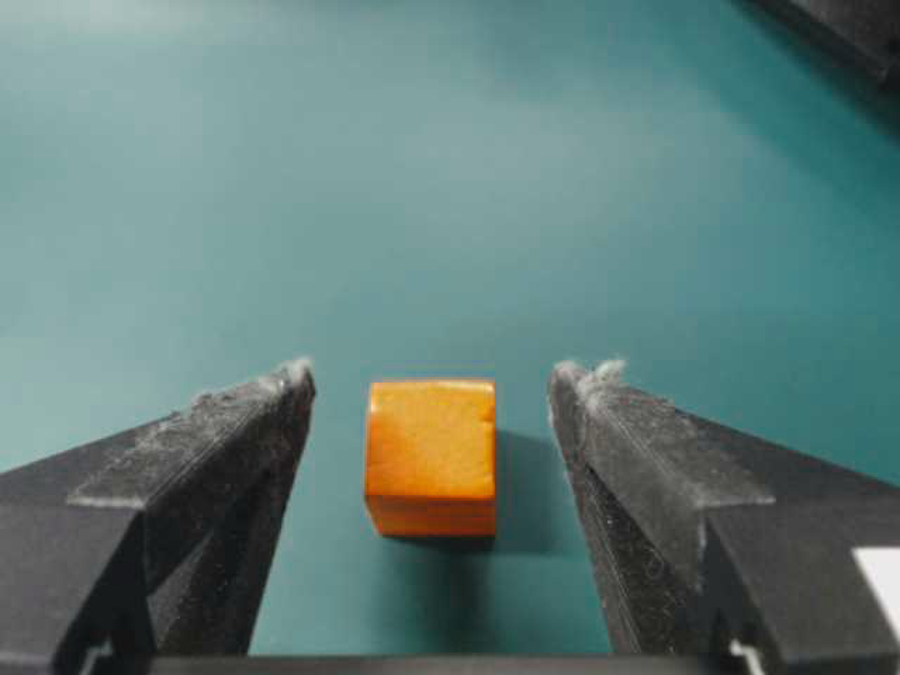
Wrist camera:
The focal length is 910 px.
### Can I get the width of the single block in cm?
Just about 2.3 centimeters.

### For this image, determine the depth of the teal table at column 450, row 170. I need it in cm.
It's about 22.7 centimeters away.

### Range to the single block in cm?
That's 15.9 centimeters.

